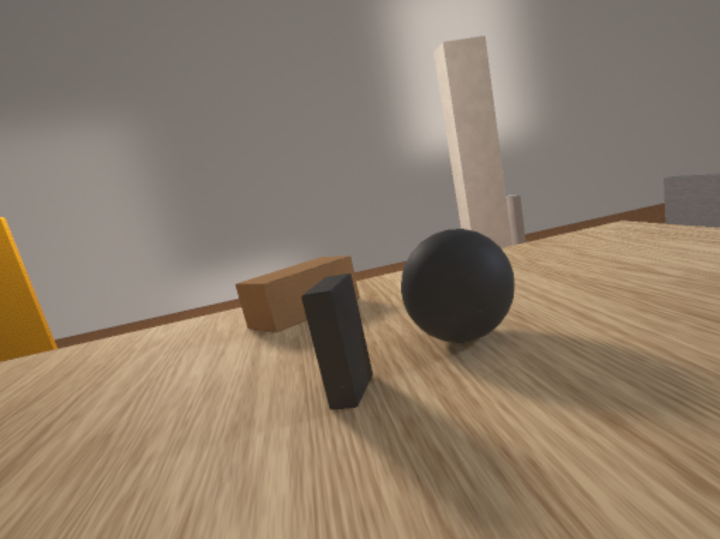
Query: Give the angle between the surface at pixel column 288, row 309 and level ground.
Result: 90 degrees
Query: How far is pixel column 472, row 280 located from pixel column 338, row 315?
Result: 8 centimeters
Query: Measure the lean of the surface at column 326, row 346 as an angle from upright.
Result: 0 degrees
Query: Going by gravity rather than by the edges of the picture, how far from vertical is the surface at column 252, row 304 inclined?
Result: 0 degrees
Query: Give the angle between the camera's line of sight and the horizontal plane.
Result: 9 degrees
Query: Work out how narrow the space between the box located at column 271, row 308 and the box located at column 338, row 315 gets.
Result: 14 centimeters
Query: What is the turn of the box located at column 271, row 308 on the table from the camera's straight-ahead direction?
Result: 49 degrees
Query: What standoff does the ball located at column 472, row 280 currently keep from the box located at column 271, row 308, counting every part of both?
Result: 14 centimeters
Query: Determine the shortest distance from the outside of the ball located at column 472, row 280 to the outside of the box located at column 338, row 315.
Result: 3 centimeters
